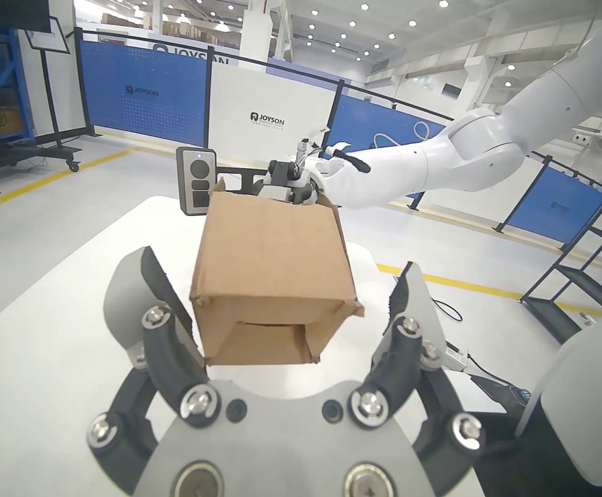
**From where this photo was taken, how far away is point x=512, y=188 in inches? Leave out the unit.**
115.1

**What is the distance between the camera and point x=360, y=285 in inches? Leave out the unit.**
19.1

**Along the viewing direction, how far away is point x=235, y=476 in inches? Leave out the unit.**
1.9

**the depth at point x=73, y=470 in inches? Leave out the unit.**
6.3

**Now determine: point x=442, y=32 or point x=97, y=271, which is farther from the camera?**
point x=442, y=32

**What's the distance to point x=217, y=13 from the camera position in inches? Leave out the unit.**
146.0

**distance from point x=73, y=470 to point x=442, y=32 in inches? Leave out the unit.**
257.5

